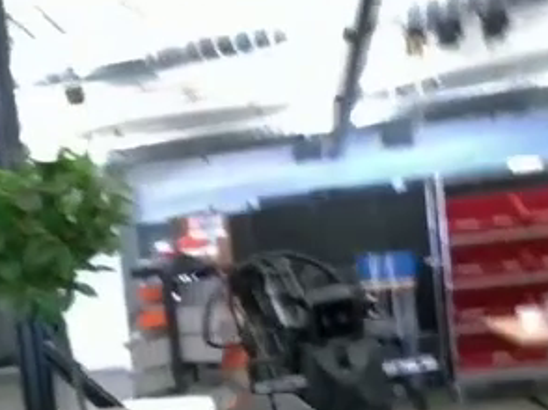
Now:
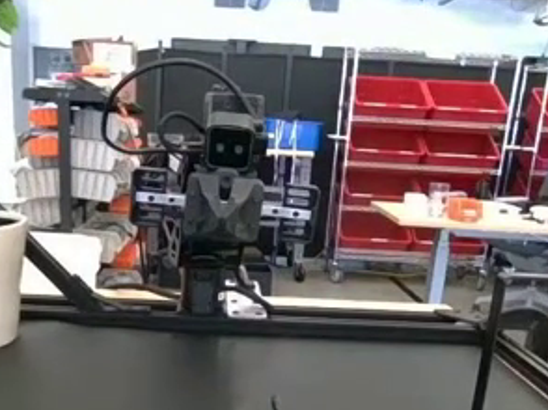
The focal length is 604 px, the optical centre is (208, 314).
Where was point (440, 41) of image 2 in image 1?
[523, 154]
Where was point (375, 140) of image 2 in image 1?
[476, 260]
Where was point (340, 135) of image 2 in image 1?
[437, 259]
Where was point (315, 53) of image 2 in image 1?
[397, 185]
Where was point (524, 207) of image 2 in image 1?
out of view
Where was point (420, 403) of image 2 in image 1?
out of view
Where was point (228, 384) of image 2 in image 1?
out of view
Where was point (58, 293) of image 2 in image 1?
out of view
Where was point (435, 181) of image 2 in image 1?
out of view
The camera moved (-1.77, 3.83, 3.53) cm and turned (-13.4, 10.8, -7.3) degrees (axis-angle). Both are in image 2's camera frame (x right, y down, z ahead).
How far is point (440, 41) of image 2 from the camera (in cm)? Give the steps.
Match in image 1: (523, 154)
Lens distortion: small
With the camera's turn undone = (523, 154) rotated by (13.4, -10.8, 7.3) degrees = (435, 47)
Disparity in y = 47 - 41 = 6 px, too small to triangulate
Depth by eye ≈ 478.1 cm
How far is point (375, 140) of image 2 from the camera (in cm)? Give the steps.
Match in image 1: (476, 260)
Lens distortion: small
With the camera's turn undone = (476, 260) rotated by (13.4, -10.8, 7.3) degrees = (370, 148)
Disparity in y = 148 - 140 = 8 px, too small to triangulate
Depth by eye ≈ 433.9 cm
